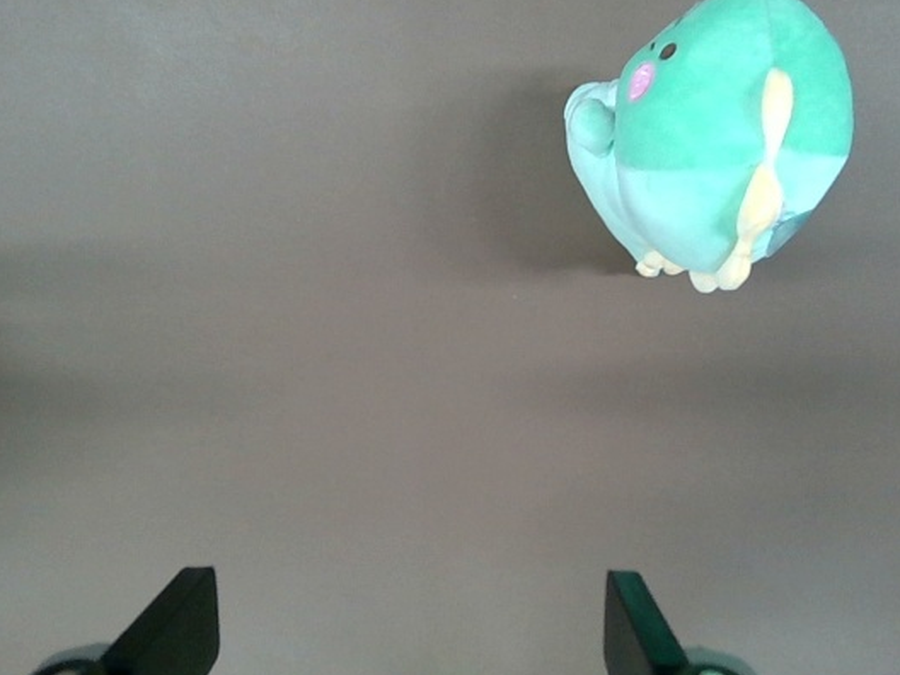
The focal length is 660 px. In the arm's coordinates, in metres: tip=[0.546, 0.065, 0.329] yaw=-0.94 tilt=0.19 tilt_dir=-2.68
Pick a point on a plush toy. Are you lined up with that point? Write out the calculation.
Plush toy: pixel (708, 152)
Spot straight below the gripper: (455, 290)
Error right in the image ≈ 0.113 m
Error up in the image ≈ 0.099 m
Image right, in the arm's axes = (cos(yaw), sin(yaw)) = (cos(-0.94), sin(-0.94)) = (0.590, -0.808)
Image up, in the arm's axes = (-sin(yaw), cos(yaw)) = (0.808, 0.590)
Move = error right × image right + error up × image up = 0.113 × (0.590, -0.808) + 0.099 × (0.808, 0.590) = (0.147, -0.033) m
New position = tip + move = (0.546, 0.065) + (0.147, -0.033) = (0.693, 0.032) m
Distance to move = √(0.147² + (-0.033)²) = 0.151 m
Lined up (within 0.02 m)? 0.151 ≥ 0.02, so no
